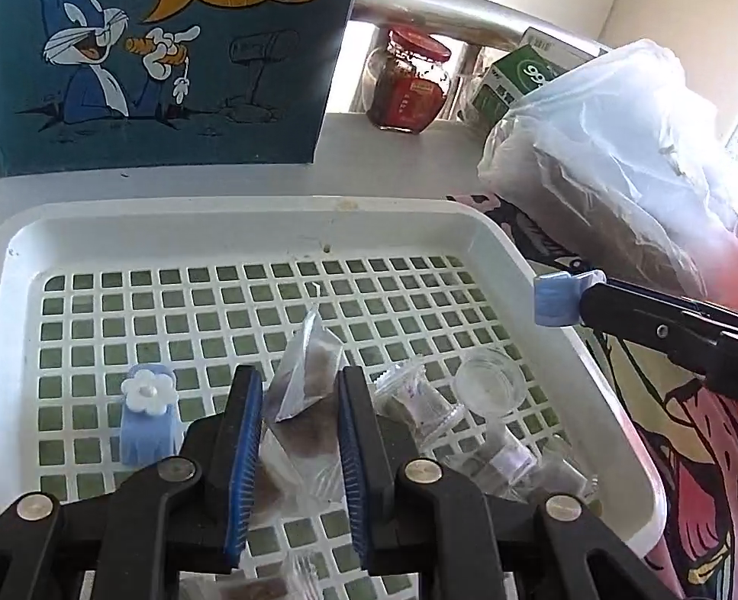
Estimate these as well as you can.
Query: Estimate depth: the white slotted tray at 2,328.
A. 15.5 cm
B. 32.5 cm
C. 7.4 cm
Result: A
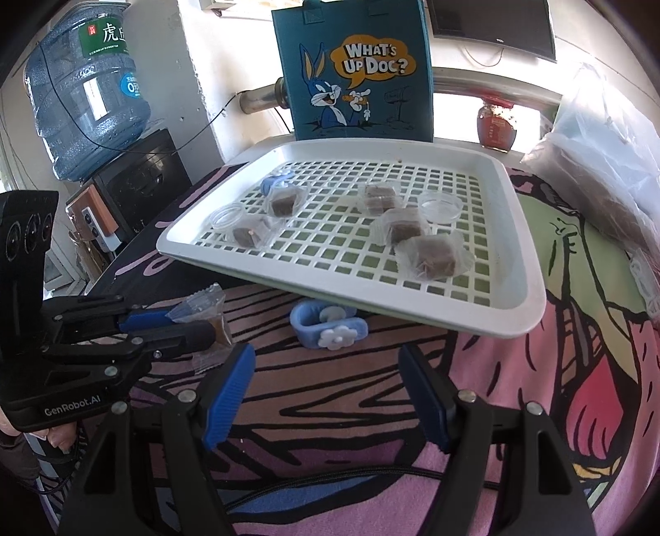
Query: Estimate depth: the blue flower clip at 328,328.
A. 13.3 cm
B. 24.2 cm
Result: A
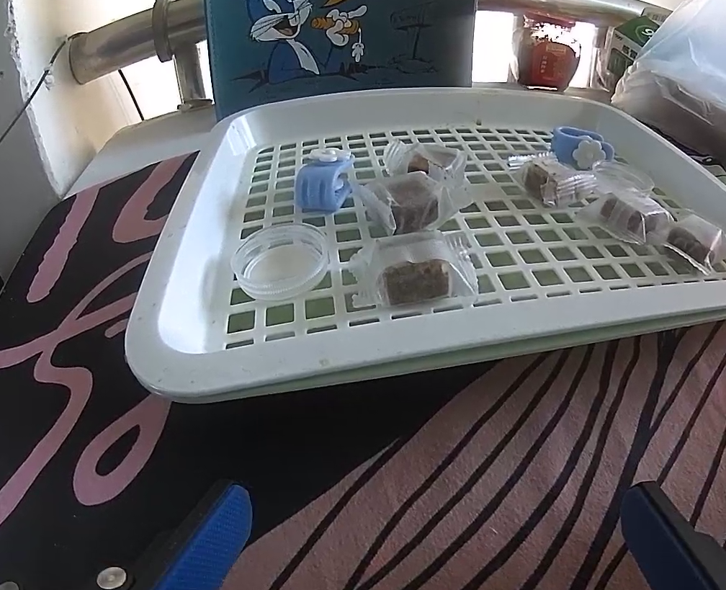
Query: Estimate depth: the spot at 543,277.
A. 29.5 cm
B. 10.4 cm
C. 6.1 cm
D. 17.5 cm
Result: D
